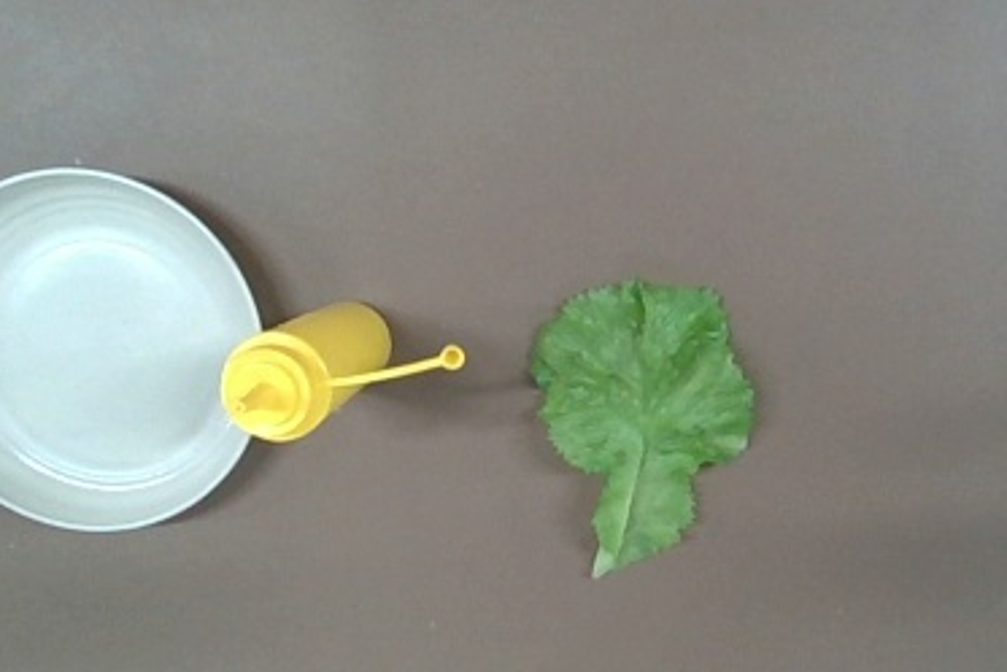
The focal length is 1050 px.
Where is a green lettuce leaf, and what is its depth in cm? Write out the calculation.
Position in the image: (649, 400)
Edges: (608, 286), (688, 527)
Size in the image = sqrt((688 - 608)^2 + (527 - 286)^2) = 254 px
Actual size ≈ 14.2 cm
Depth = focal length * actual size / size in the image = 1050 * 14.2 / 254 = 58.7 cm
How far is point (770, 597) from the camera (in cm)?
60.7
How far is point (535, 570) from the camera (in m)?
0.606
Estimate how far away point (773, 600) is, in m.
0.607
